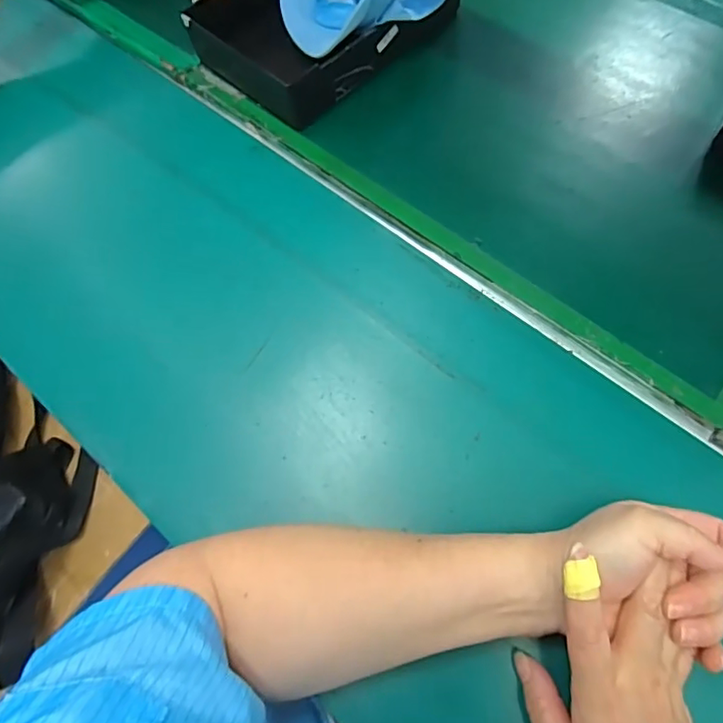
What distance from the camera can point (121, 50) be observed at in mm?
590

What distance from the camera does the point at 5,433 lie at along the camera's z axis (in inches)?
23.03

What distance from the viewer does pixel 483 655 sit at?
36.0 centimetres

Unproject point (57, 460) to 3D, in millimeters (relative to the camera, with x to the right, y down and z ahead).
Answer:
(-304, 97, 580)

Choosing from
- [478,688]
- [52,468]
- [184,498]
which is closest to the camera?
[478,688]

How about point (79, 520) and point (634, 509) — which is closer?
point (634, 509)

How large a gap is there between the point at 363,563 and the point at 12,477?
0.39 meters

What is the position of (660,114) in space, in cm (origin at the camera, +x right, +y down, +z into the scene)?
(30.3, -24.9, 48.6)

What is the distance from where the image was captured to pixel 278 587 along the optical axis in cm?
32.3

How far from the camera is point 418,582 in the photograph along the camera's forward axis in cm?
32.2

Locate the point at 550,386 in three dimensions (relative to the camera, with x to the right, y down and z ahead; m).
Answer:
(0.154, 0.020, 0.419)

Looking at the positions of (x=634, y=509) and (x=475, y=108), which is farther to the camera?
(x=475, y=108)

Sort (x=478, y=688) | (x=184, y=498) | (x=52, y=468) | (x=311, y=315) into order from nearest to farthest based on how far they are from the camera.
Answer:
(x=478, y=688) < (x=184, y=498) < (x=311, y=315) < (x=52, y=468)

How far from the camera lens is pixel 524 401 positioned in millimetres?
418

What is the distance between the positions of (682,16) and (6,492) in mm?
842

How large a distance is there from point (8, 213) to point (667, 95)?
0.68 metres

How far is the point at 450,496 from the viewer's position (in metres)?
0.39

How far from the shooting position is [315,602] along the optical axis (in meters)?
0.32

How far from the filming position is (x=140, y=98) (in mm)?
581

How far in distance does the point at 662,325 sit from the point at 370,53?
0.38 meters

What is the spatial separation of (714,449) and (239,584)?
1.126 ft

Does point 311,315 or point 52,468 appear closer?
point 311,315

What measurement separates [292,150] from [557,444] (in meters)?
0.36
